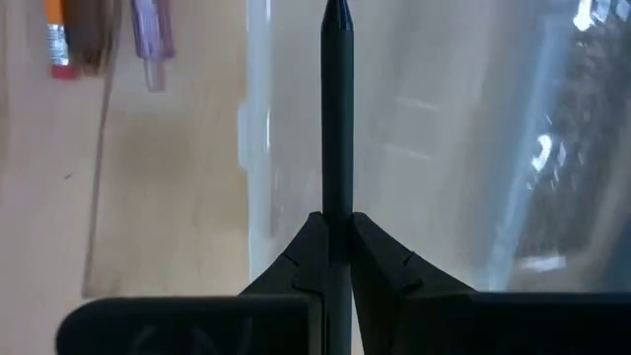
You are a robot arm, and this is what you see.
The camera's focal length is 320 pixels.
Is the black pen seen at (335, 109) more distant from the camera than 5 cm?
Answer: yep
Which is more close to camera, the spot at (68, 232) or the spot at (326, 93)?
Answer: the spot at (326, 93)
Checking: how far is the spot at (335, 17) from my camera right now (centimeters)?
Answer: 8.9 cm
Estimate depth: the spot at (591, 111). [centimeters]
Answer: 19.1 cm
